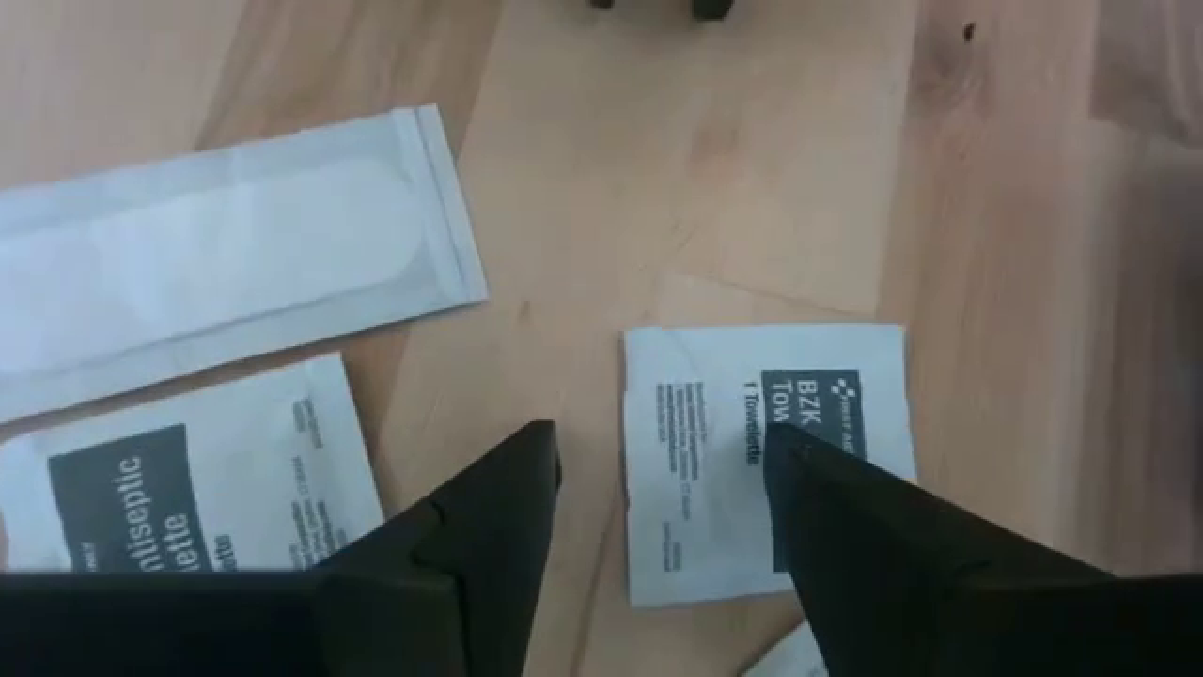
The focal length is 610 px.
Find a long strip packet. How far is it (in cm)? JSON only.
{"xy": [207, 245], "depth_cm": 9.9}
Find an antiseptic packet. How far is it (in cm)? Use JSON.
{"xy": [170, 491], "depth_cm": 9.0}
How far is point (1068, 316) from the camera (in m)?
0.121
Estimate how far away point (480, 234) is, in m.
0.106
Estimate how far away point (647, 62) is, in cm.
11.5
